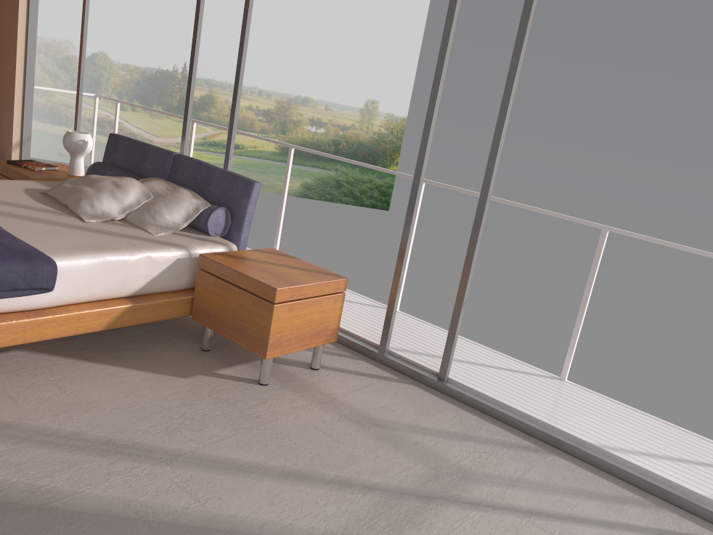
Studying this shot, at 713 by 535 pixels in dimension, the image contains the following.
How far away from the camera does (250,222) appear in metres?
4.04

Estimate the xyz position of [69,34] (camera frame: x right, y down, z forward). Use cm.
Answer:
(-958, -778, 2152)

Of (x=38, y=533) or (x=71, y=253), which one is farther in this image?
(x=71, y=253)

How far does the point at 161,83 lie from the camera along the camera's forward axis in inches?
885

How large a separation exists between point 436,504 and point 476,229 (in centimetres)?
152

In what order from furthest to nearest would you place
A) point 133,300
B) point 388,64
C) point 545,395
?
1. point 388,64
2. point 545,395
3. point 133,300

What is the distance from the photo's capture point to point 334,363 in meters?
3.87

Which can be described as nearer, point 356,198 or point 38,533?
point 38,533

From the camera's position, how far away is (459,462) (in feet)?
9.89

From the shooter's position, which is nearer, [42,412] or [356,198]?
[42,412]

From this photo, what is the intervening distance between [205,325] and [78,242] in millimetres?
795

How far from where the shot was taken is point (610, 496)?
296 cm

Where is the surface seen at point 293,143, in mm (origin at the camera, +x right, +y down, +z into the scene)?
(-2329, -4603, 23887)

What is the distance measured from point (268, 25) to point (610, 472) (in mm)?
22077

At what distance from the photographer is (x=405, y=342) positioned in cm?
423

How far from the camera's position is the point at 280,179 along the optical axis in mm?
24173

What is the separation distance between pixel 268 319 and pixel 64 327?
97 centimetres

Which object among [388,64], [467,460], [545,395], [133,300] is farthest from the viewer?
[388,64]

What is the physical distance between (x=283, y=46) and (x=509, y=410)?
844 inches

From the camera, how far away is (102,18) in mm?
21579

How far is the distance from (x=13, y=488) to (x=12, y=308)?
97 centimetres

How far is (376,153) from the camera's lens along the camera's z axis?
2458 cm

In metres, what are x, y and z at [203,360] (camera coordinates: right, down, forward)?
(-0.85, 0.52, 3.58)
